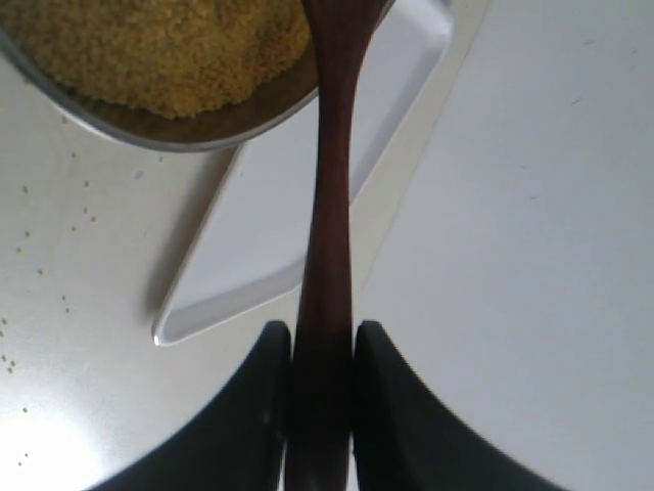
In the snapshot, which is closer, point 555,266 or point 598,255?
point 598,255

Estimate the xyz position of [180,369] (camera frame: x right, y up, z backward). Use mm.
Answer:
(-110, -112, -388)

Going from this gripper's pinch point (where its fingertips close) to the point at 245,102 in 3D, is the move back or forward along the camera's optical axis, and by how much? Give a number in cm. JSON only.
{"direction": "forward", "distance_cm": 3.4}

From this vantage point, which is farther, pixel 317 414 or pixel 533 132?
pixel 533 132

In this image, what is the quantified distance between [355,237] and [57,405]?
1.093 feet

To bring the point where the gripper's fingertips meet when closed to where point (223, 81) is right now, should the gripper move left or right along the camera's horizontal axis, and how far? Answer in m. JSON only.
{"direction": "left", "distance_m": 0.028}

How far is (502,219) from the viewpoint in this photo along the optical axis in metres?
0.523

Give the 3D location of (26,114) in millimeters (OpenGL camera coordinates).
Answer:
(-95, 35, -162)

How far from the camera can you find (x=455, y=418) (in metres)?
0.079

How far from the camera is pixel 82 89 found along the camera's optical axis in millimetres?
108

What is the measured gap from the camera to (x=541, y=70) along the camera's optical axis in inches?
17.07

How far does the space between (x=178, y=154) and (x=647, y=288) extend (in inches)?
16.81

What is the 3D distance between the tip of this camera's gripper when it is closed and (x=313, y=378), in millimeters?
21

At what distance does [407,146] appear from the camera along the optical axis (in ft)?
1.639

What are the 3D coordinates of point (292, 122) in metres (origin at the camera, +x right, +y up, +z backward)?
(-0.019, 0.060, -0.295)

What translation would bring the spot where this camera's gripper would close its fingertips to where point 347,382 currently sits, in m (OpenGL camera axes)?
(0.005, 0.000, 0.018)

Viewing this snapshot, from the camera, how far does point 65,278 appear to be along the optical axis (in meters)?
0.223

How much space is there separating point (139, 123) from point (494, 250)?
48.4cm

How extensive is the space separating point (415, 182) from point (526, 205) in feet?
0.423

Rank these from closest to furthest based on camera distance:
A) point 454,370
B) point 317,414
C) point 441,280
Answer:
point 317,414, point 441,280, point 454,370

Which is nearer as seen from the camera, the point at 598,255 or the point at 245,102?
the point at 245,102

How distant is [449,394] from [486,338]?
0.137 metres

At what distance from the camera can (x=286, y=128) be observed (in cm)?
29.3

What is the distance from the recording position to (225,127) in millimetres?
145

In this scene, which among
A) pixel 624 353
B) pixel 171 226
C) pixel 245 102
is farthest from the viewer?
pixel 624 353

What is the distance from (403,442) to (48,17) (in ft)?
0.311

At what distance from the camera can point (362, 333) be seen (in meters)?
0.108
